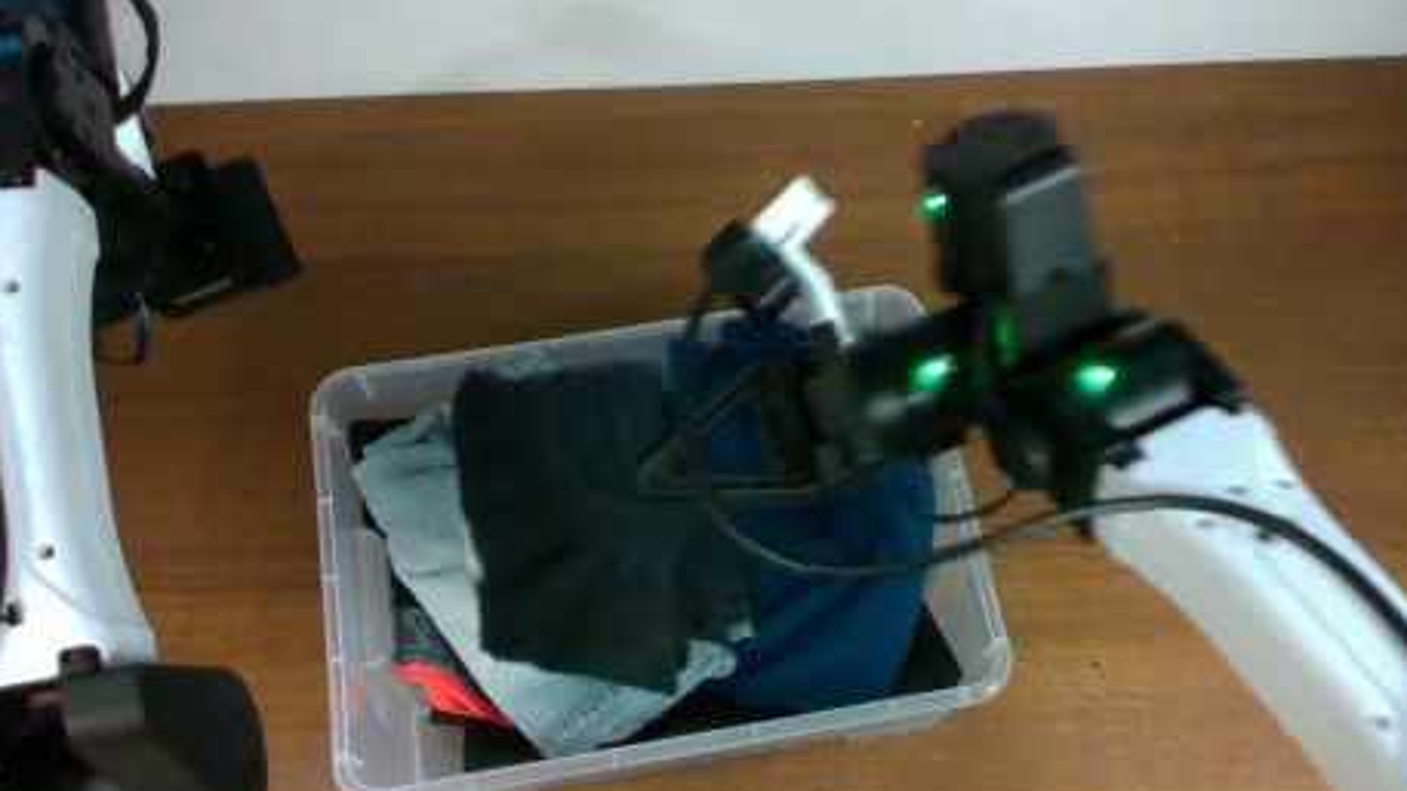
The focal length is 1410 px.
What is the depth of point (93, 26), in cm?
58.9
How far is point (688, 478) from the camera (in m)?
0.621
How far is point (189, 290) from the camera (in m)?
0.668
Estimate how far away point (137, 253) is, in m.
0.623
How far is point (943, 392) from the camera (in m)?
0.607
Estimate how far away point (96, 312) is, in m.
0.662
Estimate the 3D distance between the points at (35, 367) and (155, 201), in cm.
17.7
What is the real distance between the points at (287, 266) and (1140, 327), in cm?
41.1
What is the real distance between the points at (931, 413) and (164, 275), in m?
0.363
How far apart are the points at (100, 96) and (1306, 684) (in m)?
0.497
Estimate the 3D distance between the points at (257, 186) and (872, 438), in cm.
35.1
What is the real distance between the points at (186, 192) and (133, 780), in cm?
31.5
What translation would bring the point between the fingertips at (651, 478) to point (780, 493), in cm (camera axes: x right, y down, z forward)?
5.7, 0.7, -1.6
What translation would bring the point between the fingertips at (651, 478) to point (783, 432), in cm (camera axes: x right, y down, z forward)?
5.9, -2.0, -1.0
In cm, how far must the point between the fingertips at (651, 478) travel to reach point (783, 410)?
6.6
